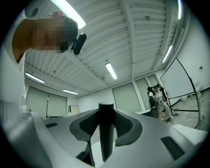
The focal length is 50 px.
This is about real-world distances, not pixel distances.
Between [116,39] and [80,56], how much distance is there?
1.530 m

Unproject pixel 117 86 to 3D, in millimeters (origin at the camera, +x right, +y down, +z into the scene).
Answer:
(1023, 221, 4215)

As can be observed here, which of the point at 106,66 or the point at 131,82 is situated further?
the point at 131,82

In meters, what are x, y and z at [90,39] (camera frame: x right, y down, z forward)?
(-0.514, -1.527, 1.314)

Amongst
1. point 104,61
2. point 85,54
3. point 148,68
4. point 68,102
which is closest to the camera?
point 85,54

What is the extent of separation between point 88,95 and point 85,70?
345.2 centimetres

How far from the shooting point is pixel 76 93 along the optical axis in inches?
159.01

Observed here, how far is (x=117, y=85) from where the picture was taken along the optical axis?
13.932ft

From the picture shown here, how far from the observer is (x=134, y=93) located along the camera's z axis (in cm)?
353.3

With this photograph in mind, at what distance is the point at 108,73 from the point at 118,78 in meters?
1.100

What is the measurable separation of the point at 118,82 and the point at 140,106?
8.288ft

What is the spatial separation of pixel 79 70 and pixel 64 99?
166.95 inches

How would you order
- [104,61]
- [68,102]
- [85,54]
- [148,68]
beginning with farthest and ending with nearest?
[68,102], [148,68], [104,61], [85,54]

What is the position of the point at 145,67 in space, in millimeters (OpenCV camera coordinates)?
(2888, -1215, 2908)

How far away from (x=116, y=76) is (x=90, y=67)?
148.1 centimetres

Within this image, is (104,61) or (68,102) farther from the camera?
(68,102)

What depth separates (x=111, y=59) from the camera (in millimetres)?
2187

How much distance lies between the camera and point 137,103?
10.549 feet

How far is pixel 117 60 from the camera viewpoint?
231.6cm

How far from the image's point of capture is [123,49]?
1.824m

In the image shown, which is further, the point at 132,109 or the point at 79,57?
the point at 132,109

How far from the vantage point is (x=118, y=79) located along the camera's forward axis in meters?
3.772

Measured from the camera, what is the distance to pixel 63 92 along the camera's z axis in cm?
420.5
